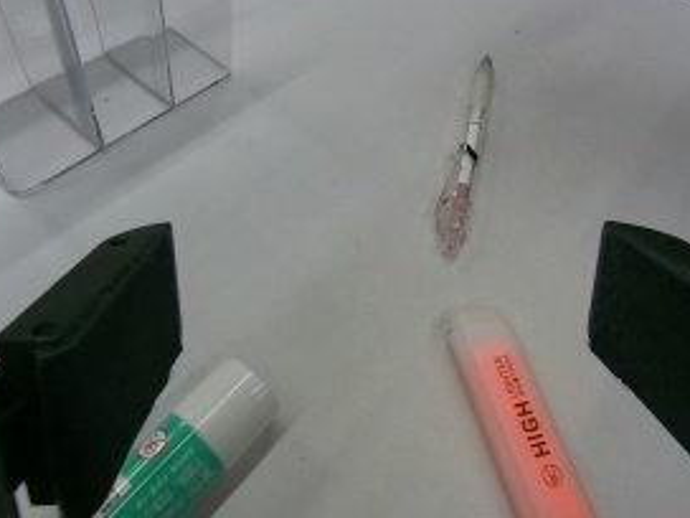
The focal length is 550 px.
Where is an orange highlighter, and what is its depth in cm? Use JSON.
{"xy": [546, 491], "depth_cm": 17.9}
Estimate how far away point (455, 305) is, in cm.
23.4
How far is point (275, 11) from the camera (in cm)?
34.5
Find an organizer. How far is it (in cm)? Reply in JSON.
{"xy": [52, 8], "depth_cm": 19.3}
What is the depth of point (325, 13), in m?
0.349
